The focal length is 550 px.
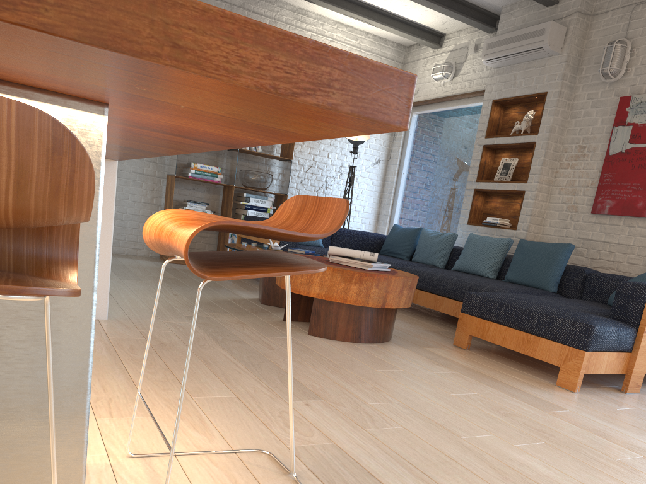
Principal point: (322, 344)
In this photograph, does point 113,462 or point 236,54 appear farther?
point 113,462

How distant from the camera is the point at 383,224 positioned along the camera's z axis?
24.5 feet

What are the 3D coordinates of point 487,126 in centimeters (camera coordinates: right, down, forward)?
(169, -223, 563)

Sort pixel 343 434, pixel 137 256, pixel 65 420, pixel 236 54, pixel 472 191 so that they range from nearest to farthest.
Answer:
pixel 236 54
pixel 65 420
pixel 343 434
pixel 472 191
pixel 137 256

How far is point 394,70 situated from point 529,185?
16.2 feet

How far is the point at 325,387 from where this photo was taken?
242 centimetres

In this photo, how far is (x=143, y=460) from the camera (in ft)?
4.93

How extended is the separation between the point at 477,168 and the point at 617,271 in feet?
6.23

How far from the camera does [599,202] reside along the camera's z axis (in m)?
4.69

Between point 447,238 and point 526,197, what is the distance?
0.83 meters

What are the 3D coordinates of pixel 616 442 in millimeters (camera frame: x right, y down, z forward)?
(1216, 409, 2283)

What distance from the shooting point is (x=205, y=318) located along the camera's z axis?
136 inches

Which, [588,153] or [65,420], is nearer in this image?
[65,420]

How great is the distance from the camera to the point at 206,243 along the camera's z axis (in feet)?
21.5

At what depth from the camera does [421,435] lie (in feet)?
6.64

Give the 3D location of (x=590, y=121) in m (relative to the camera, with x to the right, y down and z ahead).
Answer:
(2.34, -1.95, 4.82)

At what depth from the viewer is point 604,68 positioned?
453cm

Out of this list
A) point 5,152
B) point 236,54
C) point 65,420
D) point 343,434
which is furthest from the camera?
point 343,434

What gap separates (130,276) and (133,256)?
1.57 metres

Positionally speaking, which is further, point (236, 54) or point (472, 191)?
point (472, 191)

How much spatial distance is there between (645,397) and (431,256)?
2879mm

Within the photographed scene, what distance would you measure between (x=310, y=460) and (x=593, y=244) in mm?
4097

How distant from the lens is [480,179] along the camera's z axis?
5.76m
